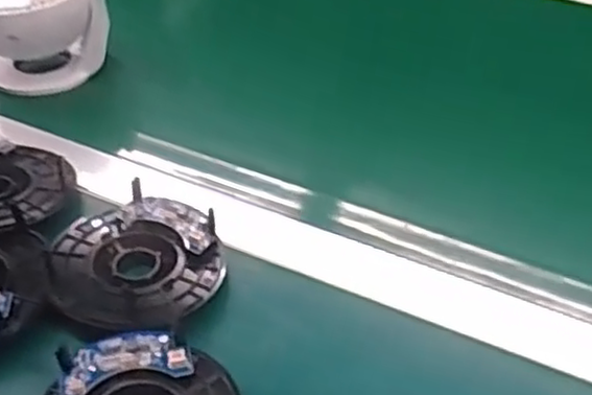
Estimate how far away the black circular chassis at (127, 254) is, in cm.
41.8
